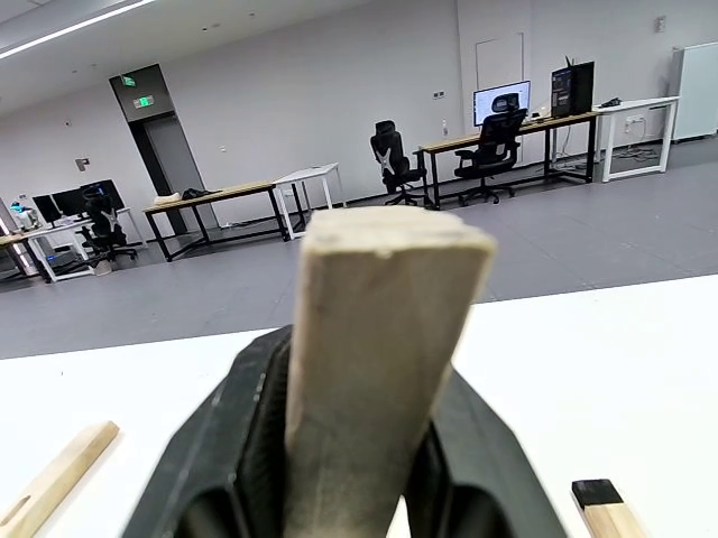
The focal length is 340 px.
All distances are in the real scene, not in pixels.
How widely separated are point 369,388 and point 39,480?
41.5 centimetres

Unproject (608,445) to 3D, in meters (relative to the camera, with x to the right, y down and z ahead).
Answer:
(0.171, 0.105, 0.230)

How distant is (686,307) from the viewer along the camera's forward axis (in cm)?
33.2

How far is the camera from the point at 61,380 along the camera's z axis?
47.3 centimetres

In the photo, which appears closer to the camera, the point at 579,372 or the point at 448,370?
the point at 448,370

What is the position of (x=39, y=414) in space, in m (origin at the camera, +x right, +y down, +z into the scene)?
(-0.392, 0.153, 0.417)

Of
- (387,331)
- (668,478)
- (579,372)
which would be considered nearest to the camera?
(387,331)

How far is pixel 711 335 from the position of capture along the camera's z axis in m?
0.293

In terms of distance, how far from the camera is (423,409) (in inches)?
2.25

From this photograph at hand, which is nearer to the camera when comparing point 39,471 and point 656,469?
point 656,469

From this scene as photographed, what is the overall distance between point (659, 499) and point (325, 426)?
246 millimetres

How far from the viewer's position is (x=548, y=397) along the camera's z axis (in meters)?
0.275

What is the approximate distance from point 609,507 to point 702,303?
26.7 cm

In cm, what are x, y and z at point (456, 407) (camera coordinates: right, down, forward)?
(1.8, 2.2, 6.3)

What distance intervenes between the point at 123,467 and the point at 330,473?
0.347 meters

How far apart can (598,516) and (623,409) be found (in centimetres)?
9.7

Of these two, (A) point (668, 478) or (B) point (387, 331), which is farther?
(A) point (668, 478)

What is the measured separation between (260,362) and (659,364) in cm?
34.5

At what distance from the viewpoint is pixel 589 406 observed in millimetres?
261

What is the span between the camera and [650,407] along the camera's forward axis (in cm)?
24.8

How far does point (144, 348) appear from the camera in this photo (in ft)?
1.638

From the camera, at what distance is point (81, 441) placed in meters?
0.340

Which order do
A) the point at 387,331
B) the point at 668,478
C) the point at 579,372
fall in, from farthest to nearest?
the point at 579,372 → the point at 668,478 → the point at 387,331
